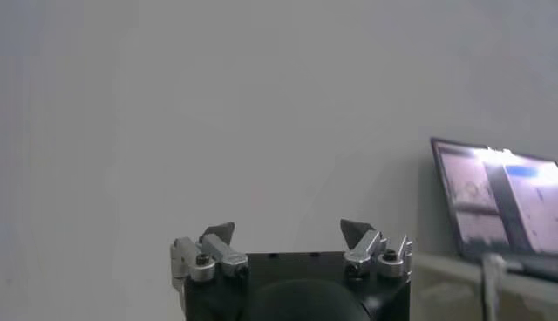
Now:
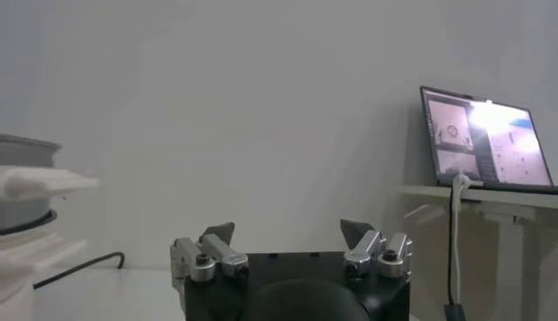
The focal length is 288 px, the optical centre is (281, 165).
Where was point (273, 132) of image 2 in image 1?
[265, 194]
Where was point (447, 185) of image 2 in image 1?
[473, 260]
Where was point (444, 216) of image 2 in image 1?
[472, 298]
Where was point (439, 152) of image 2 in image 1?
[459, 214]
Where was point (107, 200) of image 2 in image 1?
[64, 281]
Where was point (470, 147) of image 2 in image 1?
[494, 208]
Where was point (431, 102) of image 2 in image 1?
[444, 156]
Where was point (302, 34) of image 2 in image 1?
[298, 85]
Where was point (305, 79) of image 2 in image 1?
[302, 134]
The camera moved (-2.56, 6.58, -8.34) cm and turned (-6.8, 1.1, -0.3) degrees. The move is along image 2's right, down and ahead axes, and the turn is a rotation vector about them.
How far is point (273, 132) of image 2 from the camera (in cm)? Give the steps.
In image 1: (265, 194)
Lens distortion: small
With the camera's turn undone = (265, 194) rotated by (6.8, -1.1, 0.3) degrees = (259, 160)
Shift in y = 160 - 132 = 28 px
Pixels from centre = 160 - 165 = -5 px
Depth = (focal length * move down - pixels from centre * move ahead) / shift = (288 * 6.58 - (-5) * (-8.34)) / 28 = (1895.04 - 41.7) / 28 = 1853.34 / 28 = 66.2 cm
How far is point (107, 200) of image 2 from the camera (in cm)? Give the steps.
In image 1: (64, 281)
Lens distortion: small
With the camera's turn undone = (64, 281) rotated by (6.8, -1.1, 0.3) degrees = (63, 243)
Shift in x = 63 - 107 = -44 px
Pixels from centre = 63 - 281 = -218 px
Depth = (focal length * move right - pixels from centre * move ahead) / shift = (288 * (-2.56) - (-218) * (-8.34)) / (-44) = (-737.28 - 1818.12) / (-44) = -2555.4 / (-44) = 58.1 cm
